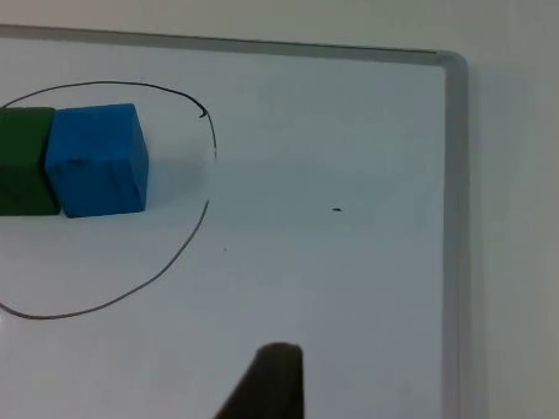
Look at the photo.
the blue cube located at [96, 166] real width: 0.07 m.
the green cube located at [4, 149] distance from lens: 0.45 m.
